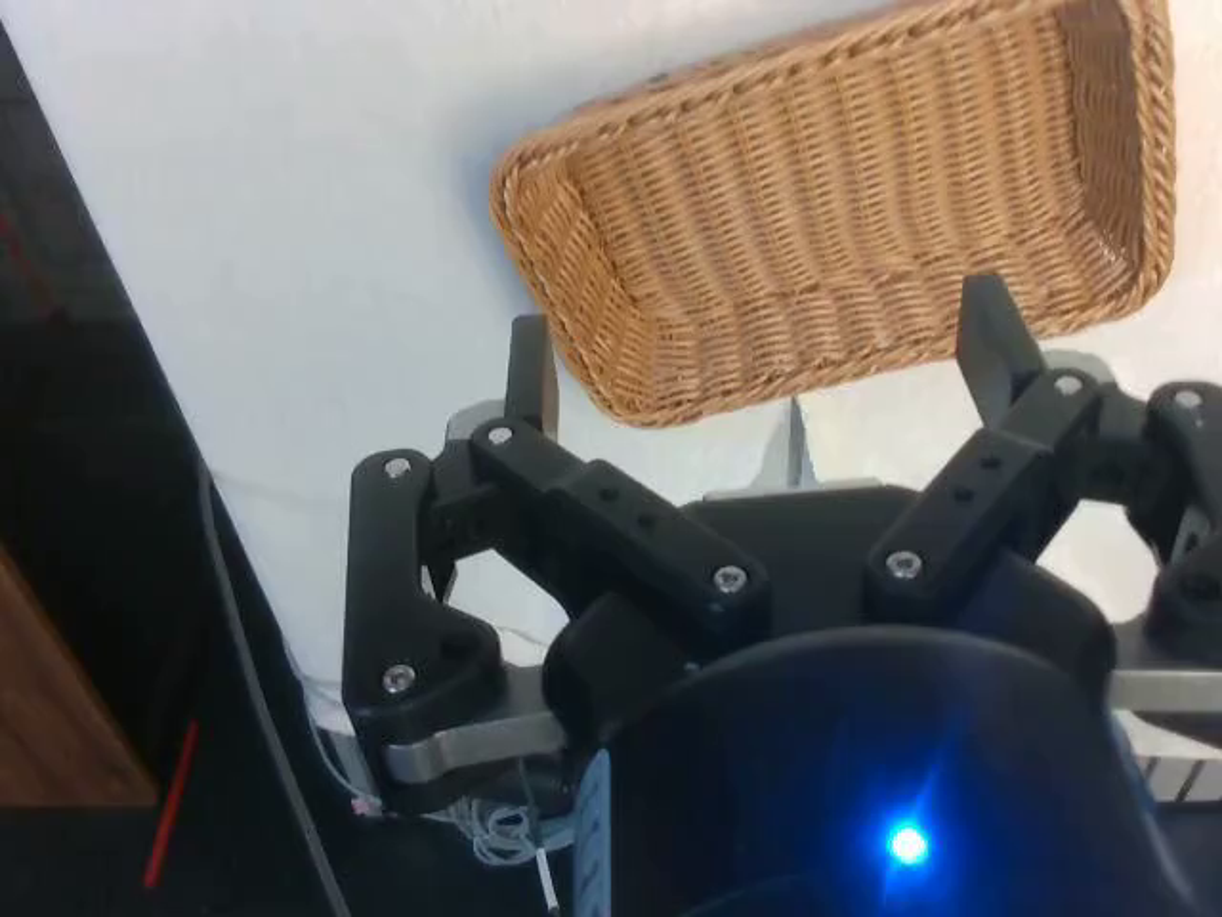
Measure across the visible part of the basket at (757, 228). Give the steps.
Actual size ≈ 29.4 cm
Edges: (526, 278), (1173, 126)
Size in pixels = sqrt((1173 - 526)^2 + (278 - 126)^2) = 665 px
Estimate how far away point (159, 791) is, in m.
1.133
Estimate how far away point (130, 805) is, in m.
1.140
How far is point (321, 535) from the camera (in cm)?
80.3
